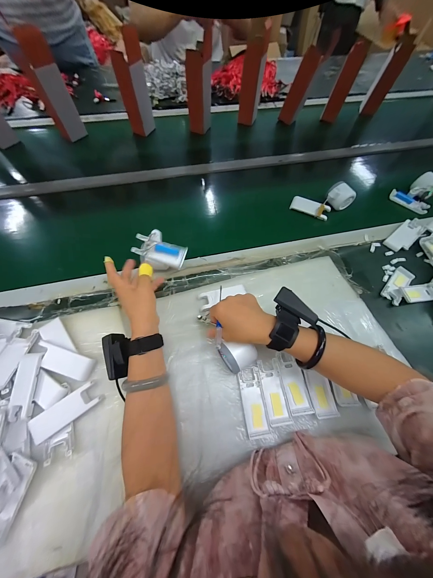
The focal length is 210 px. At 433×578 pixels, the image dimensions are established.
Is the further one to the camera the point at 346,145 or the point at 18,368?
the point at 346,145

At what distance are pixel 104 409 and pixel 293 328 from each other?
0.335 metres

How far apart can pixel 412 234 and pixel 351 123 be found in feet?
2.132

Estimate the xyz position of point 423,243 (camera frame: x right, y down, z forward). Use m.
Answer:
(0.514, -0.112, 0.520)

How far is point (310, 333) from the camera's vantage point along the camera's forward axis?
1.016ft

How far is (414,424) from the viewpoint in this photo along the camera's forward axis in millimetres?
230

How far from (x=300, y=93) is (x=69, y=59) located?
0.966 meters

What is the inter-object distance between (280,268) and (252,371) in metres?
0.237

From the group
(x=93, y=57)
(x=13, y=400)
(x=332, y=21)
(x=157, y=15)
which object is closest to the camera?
(x=13, y=400)

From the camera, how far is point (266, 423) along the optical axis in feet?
1.153

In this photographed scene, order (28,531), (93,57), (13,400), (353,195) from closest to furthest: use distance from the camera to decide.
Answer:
(28,531)
(13,400)
(353,195)
(93,57)

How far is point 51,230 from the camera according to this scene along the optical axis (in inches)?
41.68

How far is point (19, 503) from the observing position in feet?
0.947

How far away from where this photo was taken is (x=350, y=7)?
1.315 metres

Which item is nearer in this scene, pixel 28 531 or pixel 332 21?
pixel 28 531

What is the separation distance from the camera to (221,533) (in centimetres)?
20.5

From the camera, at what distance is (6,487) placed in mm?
287

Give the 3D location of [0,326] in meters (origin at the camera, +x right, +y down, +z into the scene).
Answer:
(-0.409, 0.070, 0.396)

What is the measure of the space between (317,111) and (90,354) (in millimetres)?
1105

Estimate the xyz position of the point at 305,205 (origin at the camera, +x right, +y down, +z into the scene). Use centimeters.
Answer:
(24.7, -23.2, 58.1)

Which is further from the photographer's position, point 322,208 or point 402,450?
point 322,208

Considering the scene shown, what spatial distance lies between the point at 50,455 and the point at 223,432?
262 millimetres

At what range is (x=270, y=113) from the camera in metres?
0.850
